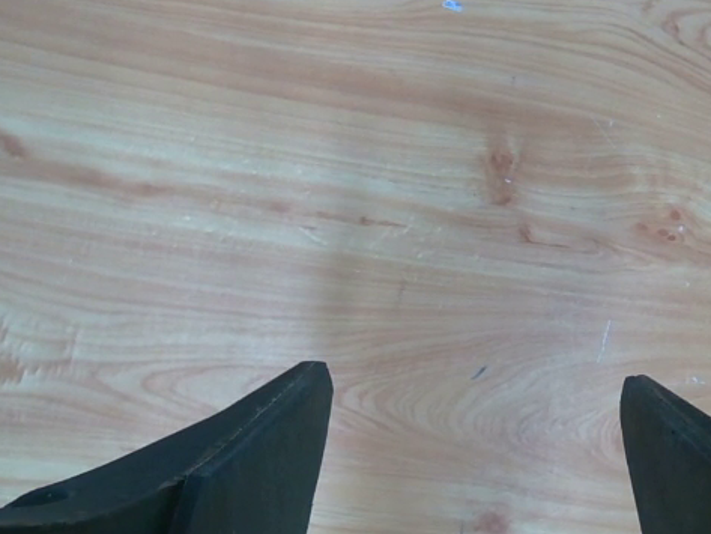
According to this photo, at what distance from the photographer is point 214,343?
0.303 metres

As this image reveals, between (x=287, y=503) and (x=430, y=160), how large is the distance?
210 millimetres

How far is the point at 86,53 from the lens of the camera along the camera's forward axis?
302 mm

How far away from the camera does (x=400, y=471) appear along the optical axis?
0.303 meters

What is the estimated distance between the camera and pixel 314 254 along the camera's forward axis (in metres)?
0.303

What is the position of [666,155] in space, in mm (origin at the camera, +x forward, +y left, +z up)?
(303, -154, 56)

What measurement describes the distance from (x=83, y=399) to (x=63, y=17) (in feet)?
0.531

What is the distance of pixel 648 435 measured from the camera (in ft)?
0.371

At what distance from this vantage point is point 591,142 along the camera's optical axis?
0.993 feet

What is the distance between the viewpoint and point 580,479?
303 millimetres

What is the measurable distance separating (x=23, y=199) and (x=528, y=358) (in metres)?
0.232

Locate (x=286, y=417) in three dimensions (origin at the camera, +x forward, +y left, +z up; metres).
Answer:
(0.117, 0.012, -0.027)

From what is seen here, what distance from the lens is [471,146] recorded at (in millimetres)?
303

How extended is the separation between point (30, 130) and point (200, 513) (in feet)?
0.858

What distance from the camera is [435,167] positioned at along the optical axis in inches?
11.92

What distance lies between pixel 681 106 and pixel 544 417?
169 mm

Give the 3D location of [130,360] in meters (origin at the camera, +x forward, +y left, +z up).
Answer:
(0.303, 0.096, -0.041)

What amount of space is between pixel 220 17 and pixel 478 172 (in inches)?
5.18
